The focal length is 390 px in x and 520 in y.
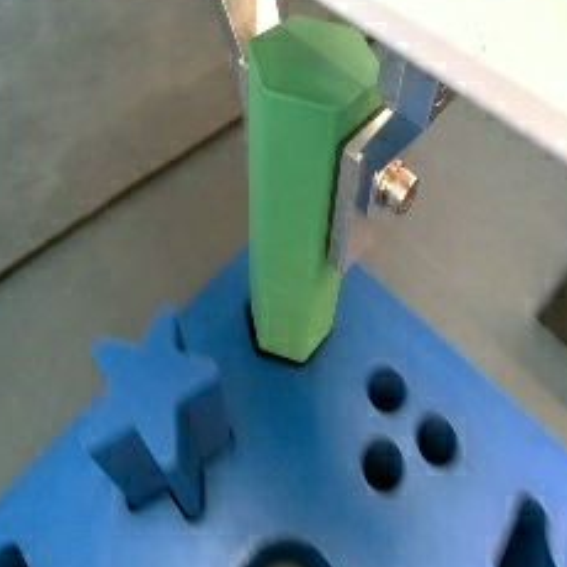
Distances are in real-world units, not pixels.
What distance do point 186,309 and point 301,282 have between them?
0.239ft

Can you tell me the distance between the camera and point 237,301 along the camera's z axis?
7.85 inches

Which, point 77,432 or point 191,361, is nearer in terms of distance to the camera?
point 191,361

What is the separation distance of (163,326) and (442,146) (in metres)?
0.293

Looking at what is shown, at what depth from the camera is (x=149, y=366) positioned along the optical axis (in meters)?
0.127

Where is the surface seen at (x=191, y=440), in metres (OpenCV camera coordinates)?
(-0.034, 0.043, 0.140)

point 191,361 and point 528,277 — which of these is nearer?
point 191,361

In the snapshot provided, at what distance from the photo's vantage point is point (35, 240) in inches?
10.45

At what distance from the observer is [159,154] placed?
12.06 inches

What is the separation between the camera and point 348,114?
0.375 feet

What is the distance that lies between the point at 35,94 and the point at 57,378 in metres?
0.147

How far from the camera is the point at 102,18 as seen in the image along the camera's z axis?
0.911 ft

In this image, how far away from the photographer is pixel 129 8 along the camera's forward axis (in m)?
0.287

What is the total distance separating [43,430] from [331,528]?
168mm

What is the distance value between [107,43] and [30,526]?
244mm

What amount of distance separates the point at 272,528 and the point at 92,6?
0.940ft

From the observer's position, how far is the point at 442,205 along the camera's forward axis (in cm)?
30.6

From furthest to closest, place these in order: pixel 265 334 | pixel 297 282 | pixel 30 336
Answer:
pixel 30 336, pixel 265 334, pixel 297 282

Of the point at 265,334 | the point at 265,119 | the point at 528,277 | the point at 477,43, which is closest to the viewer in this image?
the point at 477,43

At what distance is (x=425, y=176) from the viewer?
321 mm

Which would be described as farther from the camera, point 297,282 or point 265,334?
point 265,334

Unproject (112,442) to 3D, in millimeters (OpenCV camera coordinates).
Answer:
(-53, 37, 118)

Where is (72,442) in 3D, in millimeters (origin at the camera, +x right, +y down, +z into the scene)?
(-91, 51, 164)
